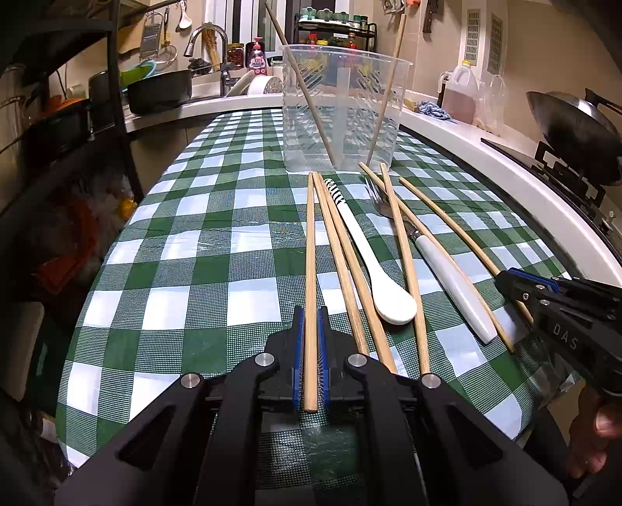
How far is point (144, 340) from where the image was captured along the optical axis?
107 millimetres

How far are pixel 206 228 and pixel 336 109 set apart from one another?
7.29 inches

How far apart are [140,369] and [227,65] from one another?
3.845ft

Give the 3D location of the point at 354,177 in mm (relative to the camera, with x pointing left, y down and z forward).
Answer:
(-49, -88, 267)

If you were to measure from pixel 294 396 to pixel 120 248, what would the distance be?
0.648 ft

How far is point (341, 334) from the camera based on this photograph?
95 mm

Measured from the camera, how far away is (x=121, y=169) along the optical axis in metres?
0.58

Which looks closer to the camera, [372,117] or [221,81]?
[372,117]

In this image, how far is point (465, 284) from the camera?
0.14 meters

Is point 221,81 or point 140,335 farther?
point 221,81

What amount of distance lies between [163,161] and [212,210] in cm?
65.0

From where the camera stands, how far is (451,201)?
9.75 inches

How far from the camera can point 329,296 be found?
14.2cm

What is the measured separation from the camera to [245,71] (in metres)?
0.90

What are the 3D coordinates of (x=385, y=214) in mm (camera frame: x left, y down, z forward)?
(-67, -35, 209)

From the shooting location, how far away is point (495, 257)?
0.576ft

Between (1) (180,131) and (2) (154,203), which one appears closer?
(2) (154,203)

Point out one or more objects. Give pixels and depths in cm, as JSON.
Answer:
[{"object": "chopstick", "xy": [310, 249], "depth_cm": 16.9}]
